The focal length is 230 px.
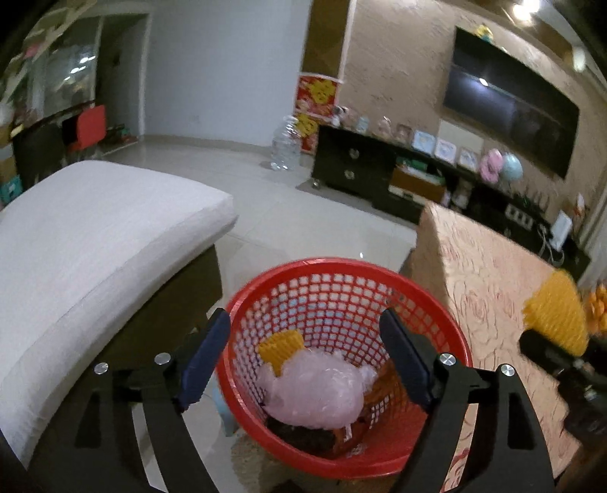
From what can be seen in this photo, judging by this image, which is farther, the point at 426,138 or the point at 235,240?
the point at 426,138

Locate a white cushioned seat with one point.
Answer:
[95,247]

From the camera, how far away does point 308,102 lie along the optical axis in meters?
1.588

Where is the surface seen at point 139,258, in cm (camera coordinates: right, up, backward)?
(-21.8, -0.7, -25.6)

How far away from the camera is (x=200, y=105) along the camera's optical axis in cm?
195.3

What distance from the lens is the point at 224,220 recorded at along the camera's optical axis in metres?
0.410

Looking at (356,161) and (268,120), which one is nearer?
(356,161)

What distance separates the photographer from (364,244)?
1117mm

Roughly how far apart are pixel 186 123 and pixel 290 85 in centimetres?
135.0

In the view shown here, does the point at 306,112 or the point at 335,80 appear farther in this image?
the point at 306,112

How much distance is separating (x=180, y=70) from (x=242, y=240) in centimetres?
240.2

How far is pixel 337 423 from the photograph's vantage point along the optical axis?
0.490 ft

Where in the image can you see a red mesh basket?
(425, 322)

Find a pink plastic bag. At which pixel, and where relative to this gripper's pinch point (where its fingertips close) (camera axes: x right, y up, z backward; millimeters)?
[315,394], offset (9, -69, -17)

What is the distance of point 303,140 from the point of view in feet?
5.858

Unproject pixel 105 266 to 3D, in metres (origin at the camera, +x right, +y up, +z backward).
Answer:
(-0.251, -0.018, -0.217)

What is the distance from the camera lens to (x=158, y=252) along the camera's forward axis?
283 mm

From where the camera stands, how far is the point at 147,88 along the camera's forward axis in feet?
6.662

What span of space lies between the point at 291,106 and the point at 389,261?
1.485 meters

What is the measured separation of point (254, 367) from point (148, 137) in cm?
352.5
